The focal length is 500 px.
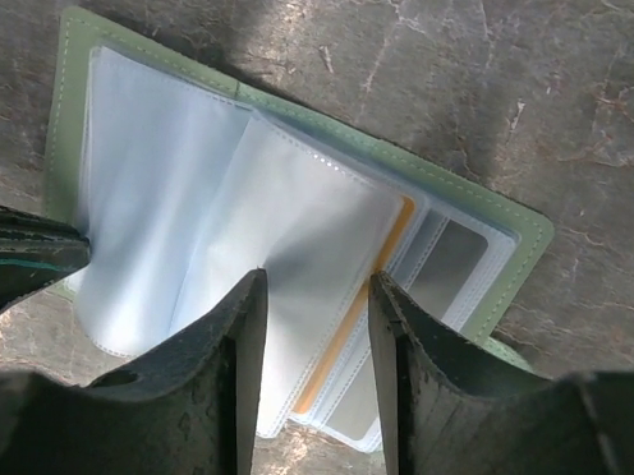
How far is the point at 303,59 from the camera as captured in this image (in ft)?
0.47

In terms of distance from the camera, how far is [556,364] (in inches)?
6.32

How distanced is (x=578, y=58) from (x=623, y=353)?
0.09 m

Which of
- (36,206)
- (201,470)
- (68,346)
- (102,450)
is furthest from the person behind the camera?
(68,346)

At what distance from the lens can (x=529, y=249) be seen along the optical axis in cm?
15.0

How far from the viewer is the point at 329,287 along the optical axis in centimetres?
15.8

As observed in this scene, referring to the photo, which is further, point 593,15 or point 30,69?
point 30,69

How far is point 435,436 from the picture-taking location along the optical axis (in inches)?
2.56

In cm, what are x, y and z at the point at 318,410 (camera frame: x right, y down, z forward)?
(0.1, 6.1, 17.7)

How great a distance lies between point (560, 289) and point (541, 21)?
7.8 centimetres

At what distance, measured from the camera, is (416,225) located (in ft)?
0.50

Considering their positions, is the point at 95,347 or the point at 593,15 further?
the point at 95,347

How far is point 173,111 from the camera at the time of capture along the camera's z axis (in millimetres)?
154

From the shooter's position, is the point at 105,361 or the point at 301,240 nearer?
the point at 301,240

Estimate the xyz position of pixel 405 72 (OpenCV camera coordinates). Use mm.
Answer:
(25, -47, 140)

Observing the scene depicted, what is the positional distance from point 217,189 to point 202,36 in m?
0.05

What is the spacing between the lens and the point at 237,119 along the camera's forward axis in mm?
152

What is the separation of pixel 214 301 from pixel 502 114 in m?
0.11

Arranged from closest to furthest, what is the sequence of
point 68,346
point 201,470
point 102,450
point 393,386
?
point 102,450, point 201,470, point 393,386, point 68,346

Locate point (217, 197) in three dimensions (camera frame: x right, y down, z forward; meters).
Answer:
(-0.031, -0.013, 0.159)

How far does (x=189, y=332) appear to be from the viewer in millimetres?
98

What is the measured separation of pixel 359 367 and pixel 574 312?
7.0cm
